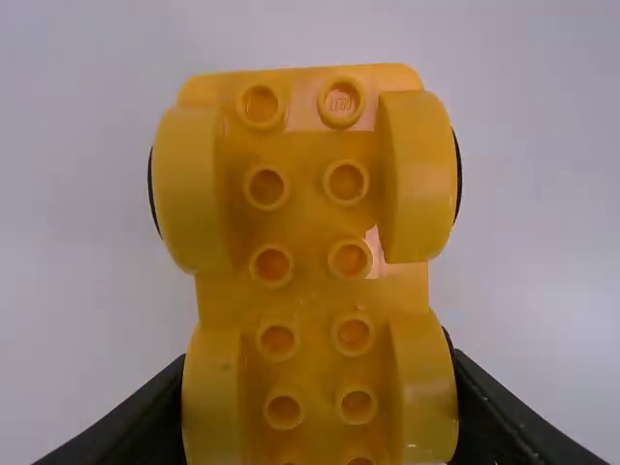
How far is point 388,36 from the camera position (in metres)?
0.152

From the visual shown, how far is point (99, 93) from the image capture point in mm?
150

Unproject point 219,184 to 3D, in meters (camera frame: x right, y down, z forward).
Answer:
(-0.018, -0.009, 0.068)

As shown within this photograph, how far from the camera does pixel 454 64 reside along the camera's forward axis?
0.156 meters

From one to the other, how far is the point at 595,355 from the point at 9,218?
0.932 ft

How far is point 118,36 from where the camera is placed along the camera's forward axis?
14.6 cm

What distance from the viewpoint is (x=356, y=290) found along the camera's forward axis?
79 millimetres

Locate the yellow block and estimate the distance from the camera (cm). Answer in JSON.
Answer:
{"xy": [312, 290], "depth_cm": 7.8}

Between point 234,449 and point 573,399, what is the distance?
20.2 cm

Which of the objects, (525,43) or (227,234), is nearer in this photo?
(227,234)

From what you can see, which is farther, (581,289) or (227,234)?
(581,289)

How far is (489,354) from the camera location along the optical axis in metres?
0.188

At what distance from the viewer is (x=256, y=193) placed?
0.242 ft

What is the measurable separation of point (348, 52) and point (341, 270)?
0.112 m

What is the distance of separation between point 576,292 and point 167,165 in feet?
0.649

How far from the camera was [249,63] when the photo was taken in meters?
0.151

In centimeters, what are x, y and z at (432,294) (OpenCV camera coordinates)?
(5.4, 2.8, 17.8)

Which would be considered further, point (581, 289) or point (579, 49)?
point (581, 289)
